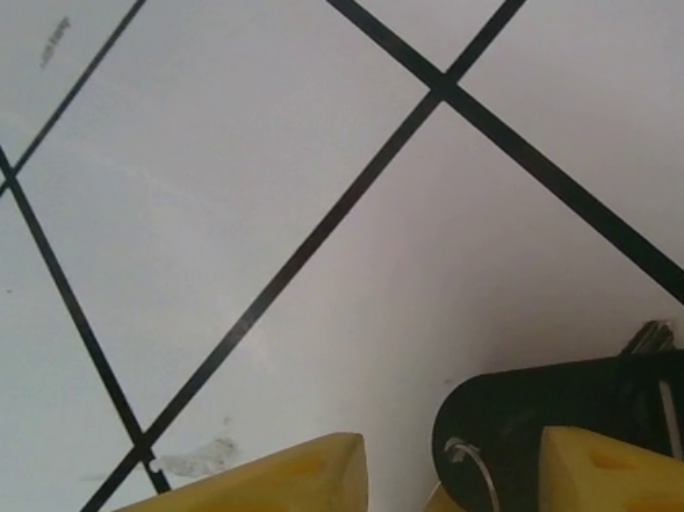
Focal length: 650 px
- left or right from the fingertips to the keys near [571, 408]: right
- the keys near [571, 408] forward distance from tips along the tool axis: 6 millimetres
